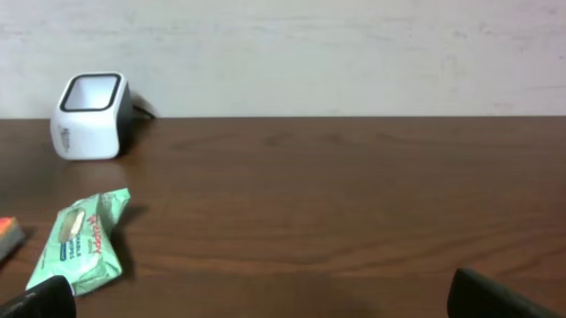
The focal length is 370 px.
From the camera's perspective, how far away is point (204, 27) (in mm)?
537

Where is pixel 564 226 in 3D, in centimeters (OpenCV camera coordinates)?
(27.1, 6.6, 37.0)

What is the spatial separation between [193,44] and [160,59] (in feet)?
0.186

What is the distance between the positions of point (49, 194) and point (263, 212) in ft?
0.836

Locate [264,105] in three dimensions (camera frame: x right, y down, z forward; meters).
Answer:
(-0.031, -0.085, 0.597)

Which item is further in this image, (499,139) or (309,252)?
(499,139)

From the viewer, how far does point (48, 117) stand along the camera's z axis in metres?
0.594

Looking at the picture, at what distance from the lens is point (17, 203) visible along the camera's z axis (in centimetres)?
39.2

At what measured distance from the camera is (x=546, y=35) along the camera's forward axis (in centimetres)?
56.6

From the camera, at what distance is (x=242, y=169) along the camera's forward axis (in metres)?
0.461

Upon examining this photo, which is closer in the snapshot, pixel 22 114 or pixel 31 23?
pixel 31 23

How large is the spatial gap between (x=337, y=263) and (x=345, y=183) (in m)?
0.130

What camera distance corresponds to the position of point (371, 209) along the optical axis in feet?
1.278

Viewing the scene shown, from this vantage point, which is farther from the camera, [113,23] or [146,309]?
[113,23]

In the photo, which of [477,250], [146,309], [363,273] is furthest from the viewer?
[477,250]

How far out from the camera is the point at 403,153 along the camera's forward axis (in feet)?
1.638

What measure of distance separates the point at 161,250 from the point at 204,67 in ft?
1.067

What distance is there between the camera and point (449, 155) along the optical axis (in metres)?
0.497

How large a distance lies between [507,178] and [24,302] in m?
0.491

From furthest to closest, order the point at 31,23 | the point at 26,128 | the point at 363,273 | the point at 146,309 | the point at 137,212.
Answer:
1. the point at 26,128
2. the point at 31,23
3. the point at 137,212
4. the point at 363,273
5. the point at 146,309

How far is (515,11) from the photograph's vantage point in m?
0.549

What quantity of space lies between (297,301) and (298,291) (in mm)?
10

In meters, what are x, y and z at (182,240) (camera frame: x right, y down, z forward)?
(-0.096, 0.078, 0.343)
